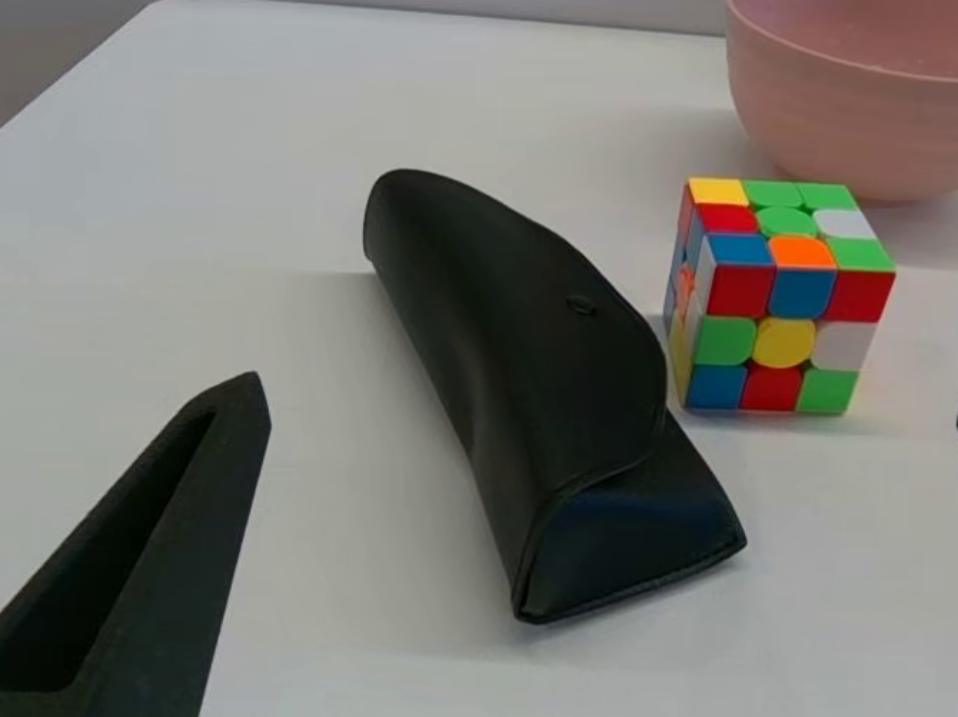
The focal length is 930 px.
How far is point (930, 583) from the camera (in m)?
0.249
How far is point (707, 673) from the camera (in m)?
0.224
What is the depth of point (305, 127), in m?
0.442
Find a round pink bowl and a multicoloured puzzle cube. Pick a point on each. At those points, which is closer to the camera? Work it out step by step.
Round pink bowl: at (890, 123), depth ≈ 35.2 cm
Multicoloured puzzle cube: at (781, 270), depth ≈ 26.3 cm
Depths: 26.3 < 35.2
Closer: multicoloured puzzle cube
